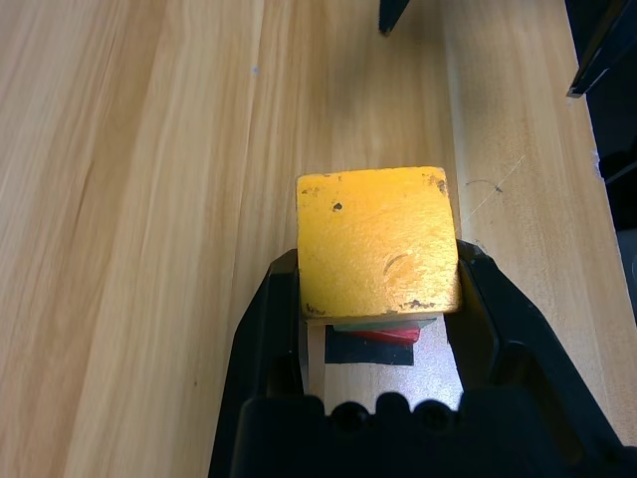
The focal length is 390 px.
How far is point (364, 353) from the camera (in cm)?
22.2
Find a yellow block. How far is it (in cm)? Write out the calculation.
Position in the image: (379, 253)
Endpoints: (298, 250), (454, 241)
Size in pixels = √((454 - 298)² + (250 - 241)²) = 156 px
Real size ≈ 4.2 cm
Depth = focal length · real size / size in pixels = 390 · 4.2 / 156 = 10.5 cm
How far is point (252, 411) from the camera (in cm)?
6.2
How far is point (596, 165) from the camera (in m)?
0.25
